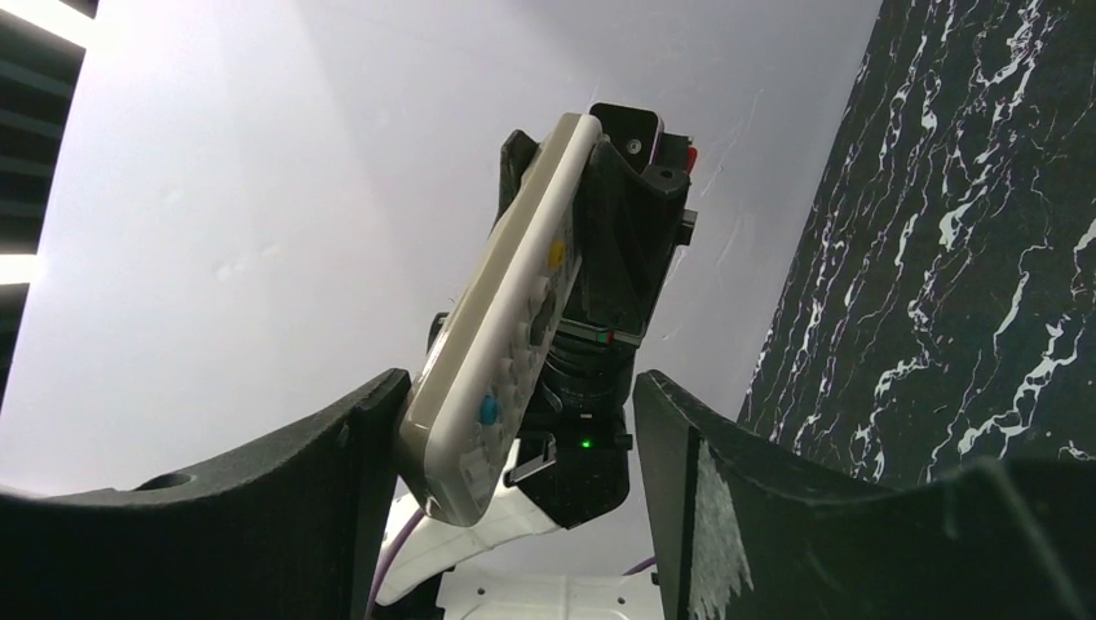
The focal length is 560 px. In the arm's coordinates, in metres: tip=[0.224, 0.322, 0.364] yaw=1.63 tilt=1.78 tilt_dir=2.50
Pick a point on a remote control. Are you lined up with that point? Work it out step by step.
Remote control: pixel (473, 386)
Where the gripper would land if lowered straight down: (520, 382)
Error right in the picture: about 0.003 m
Error up in the picture: about -0.024 m
Picture right, in the arm's axes = (cos(yaw), sin(yaw)) = (cos(1.63), sin(1.63)) = (-0.059, 0.998)
Picture up, in the arm's axes = (-sin(yaw), cos(yaw)) = (-0.998, -0.059)
Move = error right * picture right + error up * picture up = 0.003 * (-0.059, 0.998) + (-0.024) * (-0.998, -0.059) = (0.024, 0.004) m
Target = tip + move = (0.224, 0.322) + (0.024, 0.004) = (0.248, 0.326) m
Length of the move = sqrt(0.024^2 + 0.004^2) = 0.024 m
Lined up (within 0.02 m)? 0.024 >= 0.02, so no
